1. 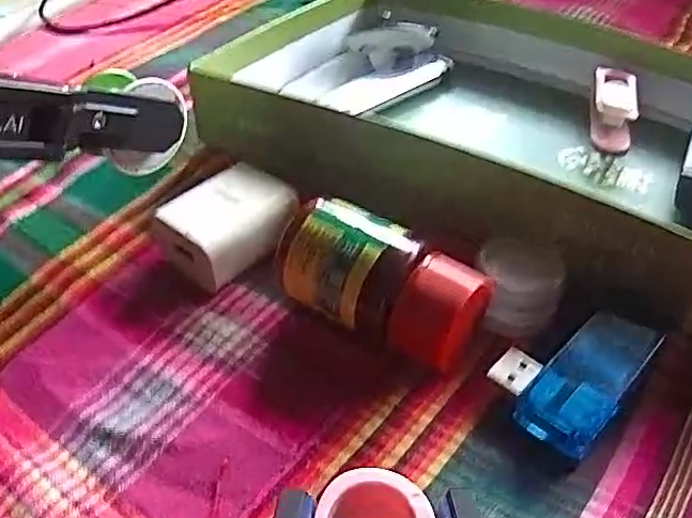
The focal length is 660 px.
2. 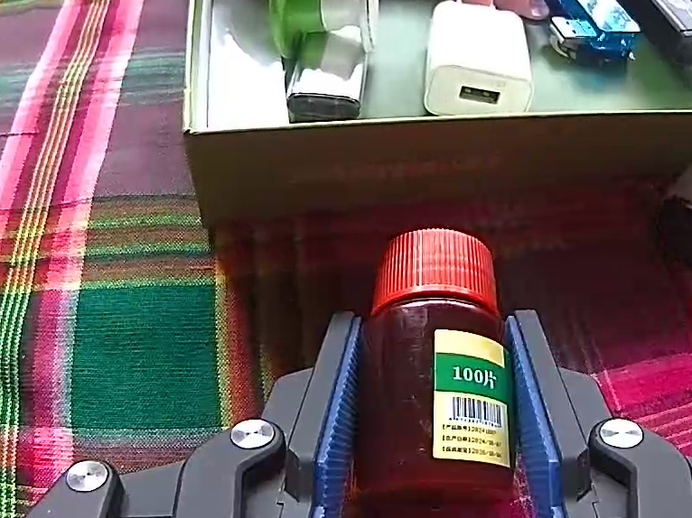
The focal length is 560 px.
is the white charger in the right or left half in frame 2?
Right

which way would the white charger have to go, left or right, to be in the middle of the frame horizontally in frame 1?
Right

